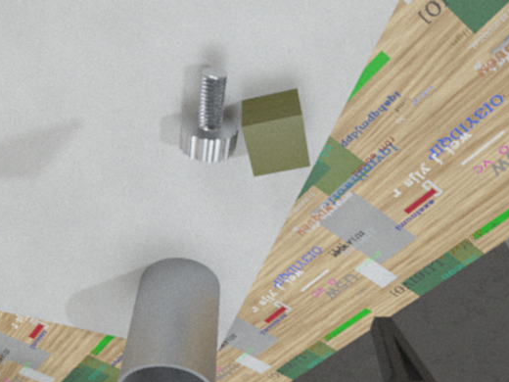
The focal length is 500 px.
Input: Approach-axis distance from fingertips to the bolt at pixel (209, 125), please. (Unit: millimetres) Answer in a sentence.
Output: Along where the gripper points, the separation between its tips and the bolt at pixel (209, 125) is 197 mm.
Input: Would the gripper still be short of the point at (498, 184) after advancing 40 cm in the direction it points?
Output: no
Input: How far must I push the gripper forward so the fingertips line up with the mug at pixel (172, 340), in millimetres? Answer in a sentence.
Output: The forward distance from the fingertips along the approach axis to the mug at pixel (172, 340) is 131 mm.
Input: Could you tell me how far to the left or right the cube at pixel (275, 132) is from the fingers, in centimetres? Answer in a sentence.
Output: Centering the tool tip on the cube at pixel (275, 132) calls for a sideways translation of 4.2 cm to the right.
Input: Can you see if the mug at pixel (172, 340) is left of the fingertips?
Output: yes
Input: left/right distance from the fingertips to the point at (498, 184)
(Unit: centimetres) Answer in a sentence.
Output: The horizontal offset in the image from the tool tip to the point at (498, 184) is 21.5 cm to the right.
